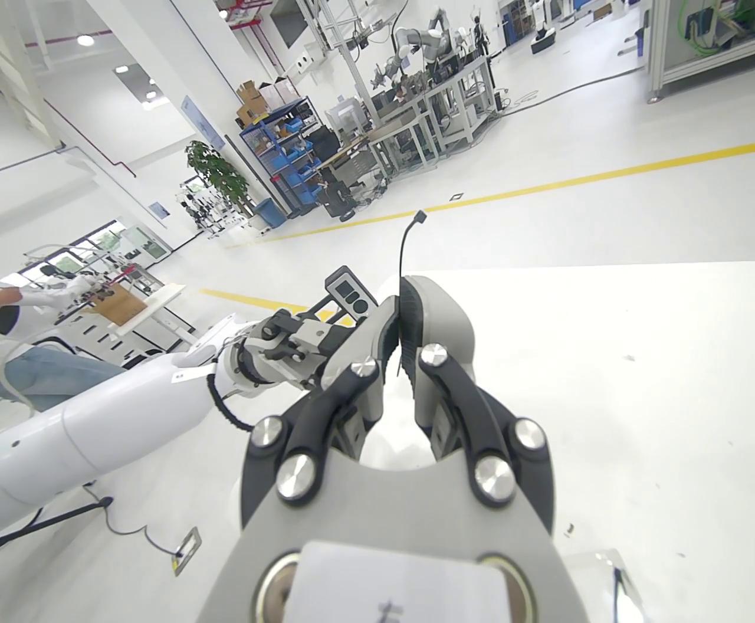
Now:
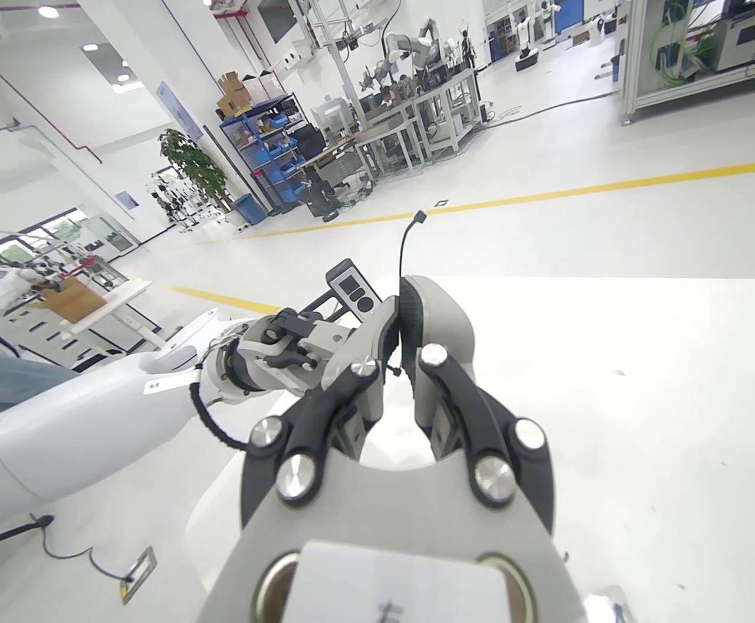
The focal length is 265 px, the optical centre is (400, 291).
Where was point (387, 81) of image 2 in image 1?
[398, 77]
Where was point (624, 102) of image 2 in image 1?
[650, 78]
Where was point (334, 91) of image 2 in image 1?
[346, 91]
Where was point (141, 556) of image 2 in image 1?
[188, 534]
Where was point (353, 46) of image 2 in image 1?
[363, 44]
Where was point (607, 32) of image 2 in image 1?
[632, 2]
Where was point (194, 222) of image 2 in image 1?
[220, 227]
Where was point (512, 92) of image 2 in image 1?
[528, 77]
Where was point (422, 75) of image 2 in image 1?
[433, 68]
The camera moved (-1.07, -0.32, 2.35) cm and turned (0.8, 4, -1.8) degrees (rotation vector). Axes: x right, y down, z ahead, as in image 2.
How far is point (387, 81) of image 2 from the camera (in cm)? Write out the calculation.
Match in image 1: (398, 77)
Lens distortion: small
Corrected for the turn = (398, 77) rotated by (-0.8, -4, 1.8) degrees = (386, 82)
Shift in x = 386 - 387 = -1 px, too small to triangulate
Depth by eye: about 379.9 cm
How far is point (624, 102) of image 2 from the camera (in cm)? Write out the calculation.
Match in image 1: (650, 78)
Lens distortion: small
Corrected for the turn = (650, 78) rotated by (-0.8, -4, 1.8) degrees = (621, 104)
Shift in x = 621 - 624 = -3 px, too small to triangulate
Depth by eye: about 231.9 cm
